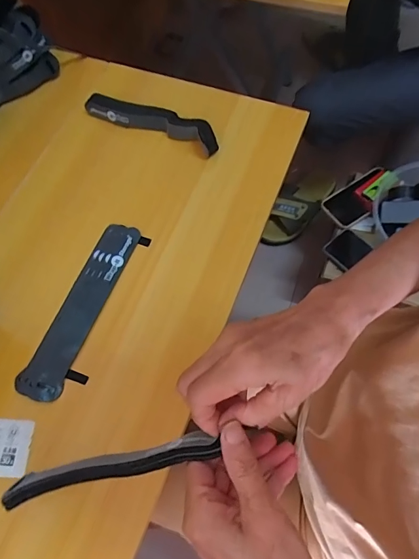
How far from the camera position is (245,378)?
0.786 feet

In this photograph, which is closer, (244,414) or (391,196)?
(244,414)

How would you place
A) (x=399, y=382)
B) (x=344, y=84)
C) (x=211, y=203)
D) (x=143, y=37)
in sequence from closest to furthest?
(x=399, y=382)
(x=211, y=203)
(x=344, y=84)
(x=143, y=37)

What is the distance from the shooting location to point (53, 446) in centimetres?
35.9

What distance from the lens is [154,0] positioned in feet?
2.833

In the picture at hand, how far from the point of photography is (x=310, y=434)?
0.363 metres

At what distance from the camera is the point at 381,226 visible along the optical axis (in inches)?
29.80

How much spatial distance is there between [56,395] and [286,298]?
26.14 inches

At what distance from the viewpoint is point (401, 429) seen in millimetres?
279

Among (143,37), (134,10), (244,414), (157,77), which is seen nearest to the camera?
(244,414)

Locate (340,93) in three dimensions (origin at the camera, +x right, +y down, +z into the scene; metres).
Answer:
(0.238, -0.339, 0.719)

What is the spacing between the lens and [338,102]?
28.69 inches

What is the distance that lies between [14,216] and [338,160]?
0.812 m

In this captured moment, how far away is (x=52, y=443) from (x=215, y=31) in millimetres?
960

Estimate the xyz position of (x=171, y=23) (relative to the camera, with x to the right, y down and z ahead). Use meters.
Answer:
(-0.089, -0.608, 0.936)

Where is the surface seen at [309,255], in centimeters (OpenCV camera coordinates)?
(24.7, -5.9, 97.8)

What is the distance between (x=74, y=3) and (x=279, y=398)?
3.326 feet

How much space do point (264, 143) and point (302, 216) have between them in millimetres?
481

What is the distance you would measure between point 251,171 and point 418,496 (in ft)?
1.243

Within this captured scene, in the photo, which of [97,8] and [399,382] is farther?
[97,8]

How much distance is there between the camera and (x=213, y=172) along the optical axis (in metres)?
0.493

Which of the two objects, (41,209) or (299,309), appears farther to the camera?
(41,209)

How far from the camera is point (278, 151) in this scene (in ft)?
1.684
